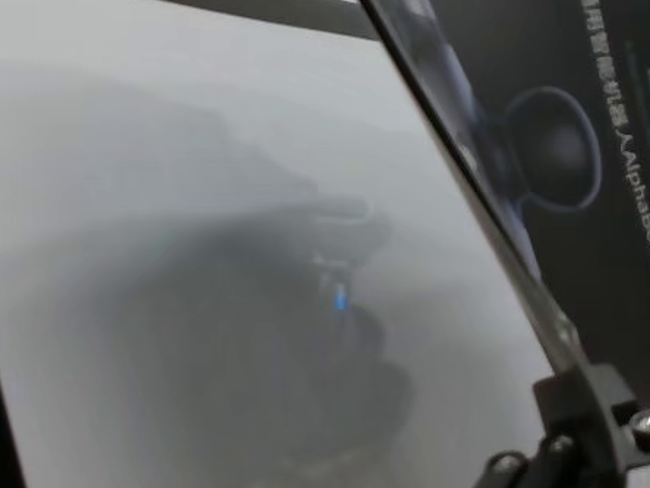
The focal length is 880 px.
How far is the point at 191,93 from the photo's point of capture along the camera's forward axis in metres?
0.27

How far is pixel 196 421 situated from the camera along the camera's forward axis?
232 mm

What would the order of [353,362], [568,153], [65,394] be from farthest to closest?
[353,362]
[568,153]
[65,394]

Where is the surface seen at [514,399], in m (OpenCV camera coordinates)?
(0.081, 0.066, 0.372)

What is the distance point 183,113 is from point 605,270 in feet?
0.43

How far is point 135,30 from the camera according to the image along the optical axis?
254 mm

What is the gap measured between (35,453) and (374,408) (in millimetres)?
127

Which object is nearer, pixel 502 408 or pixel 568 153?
pixel 568 153

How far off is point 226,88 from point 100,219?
0.07 m

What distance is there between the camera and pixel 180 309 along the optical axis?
239 mm

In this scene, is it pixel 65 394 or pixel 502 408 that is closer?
pixel 65 394

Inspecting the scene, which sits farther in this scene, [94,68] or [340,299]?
[340,299]

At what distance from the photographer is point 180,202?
250mm

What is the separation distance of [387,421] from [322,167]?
0.09 meters

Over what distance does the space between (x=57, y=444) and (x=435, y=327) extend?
17.3 centimetres

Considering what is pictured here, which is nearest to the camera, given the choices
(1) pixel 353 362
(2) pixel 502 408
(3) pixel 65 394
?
(3) pixel 65 394

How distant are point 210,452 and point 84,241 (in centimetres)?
6.3

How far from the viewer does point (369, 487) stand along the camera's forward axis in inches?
11.01

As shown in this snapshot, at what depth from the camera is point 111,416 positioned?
0.21 meters

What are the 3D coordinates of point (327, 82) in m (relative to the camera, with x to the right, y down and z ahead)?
(0.001, -0.060, 0.327)

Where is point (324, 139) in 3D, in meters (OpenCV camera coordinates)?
(0.000, -0.037, 0.315)

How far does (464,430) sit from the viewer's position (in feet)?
1.09

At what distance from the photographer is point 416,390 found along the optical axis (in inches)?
12.47
